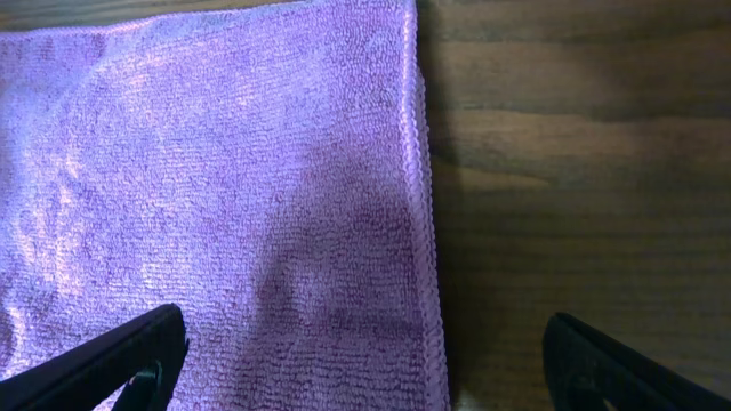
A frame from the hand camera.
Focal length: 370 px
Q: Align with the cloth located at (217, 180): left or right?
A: Left
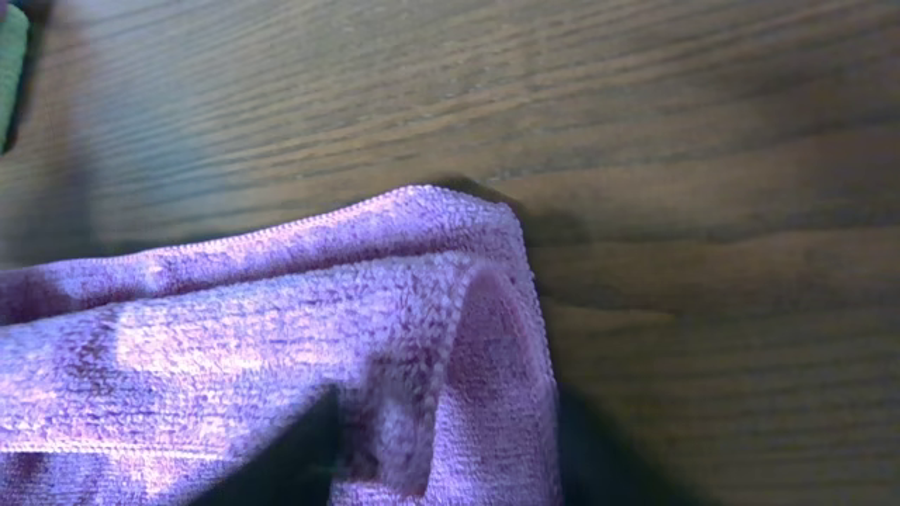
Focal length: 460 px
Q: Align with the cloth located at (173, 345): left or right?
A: Left
